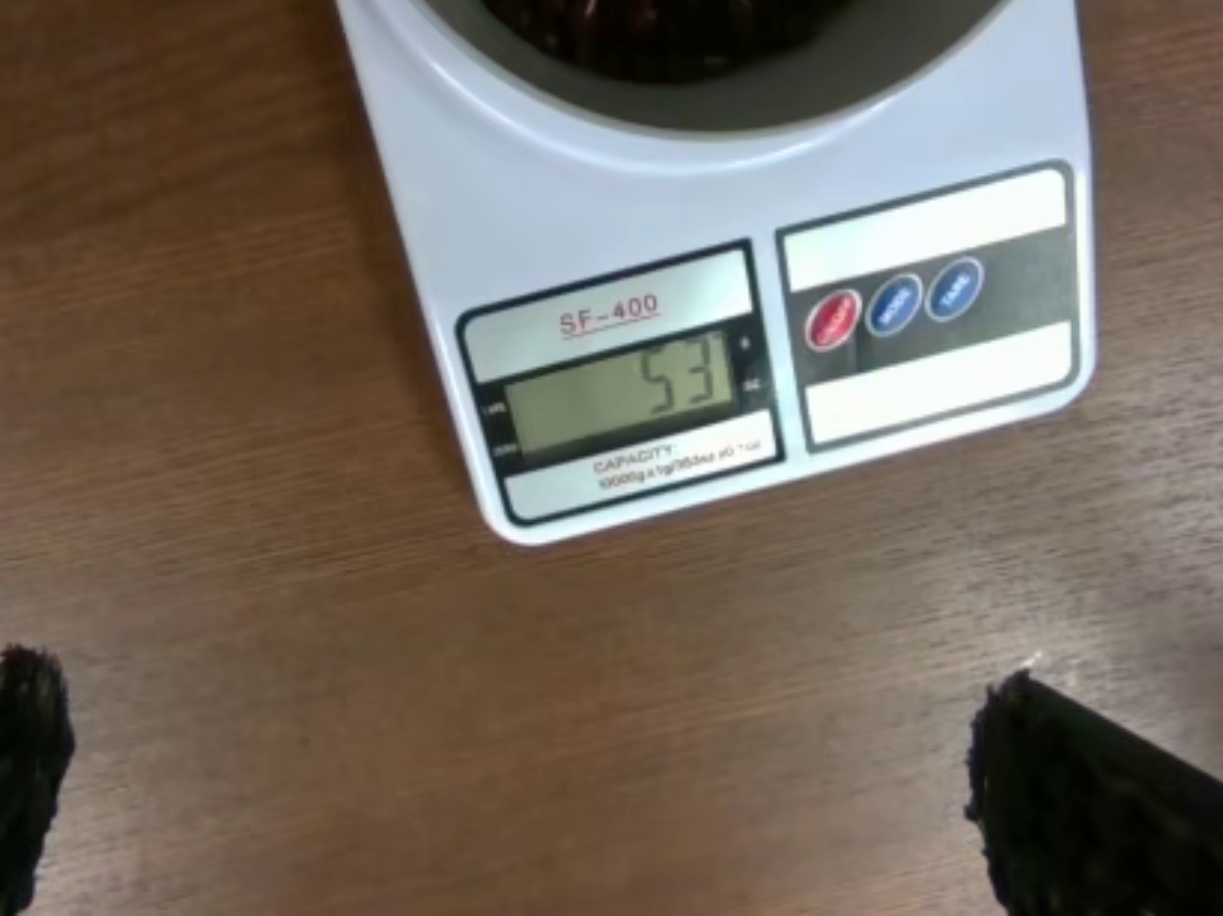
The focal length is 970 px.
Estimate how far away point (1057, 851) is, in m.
0.085
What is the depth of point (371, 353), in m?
0.239
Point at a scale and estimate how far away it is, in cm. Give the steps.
Pixel: (753, 270)
Endpoints: (392, 193), (1090, 193)
Size in the image = 1090 − 392 = 698 px
Real size ≈ 15.6 cm
Distance = focal length × real size / size in the image = 970 × 15.6 / 698 = 21.7 cm
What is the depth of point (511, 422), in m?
0.225
